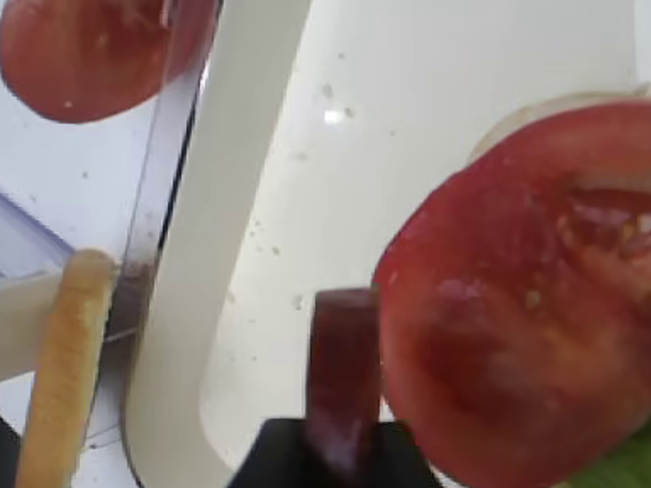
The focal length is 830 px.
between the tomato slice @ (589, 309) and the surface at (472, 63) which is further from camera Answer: The surface at (472, 63), by depth.
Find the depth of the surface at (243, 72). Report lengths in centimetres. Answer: That's 22.0 centimetres.
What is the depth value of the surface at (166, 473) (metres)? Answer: Depth: 0.265 metres.
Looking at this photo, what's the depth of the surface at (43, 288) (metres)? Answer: The camera is 0.279 metres from the surface at (43, 288).
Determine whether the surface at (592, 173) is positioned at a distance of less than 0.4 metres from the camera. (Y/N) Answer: Y.
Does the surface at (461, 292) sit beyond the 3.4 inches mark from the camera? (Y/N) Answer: Y.
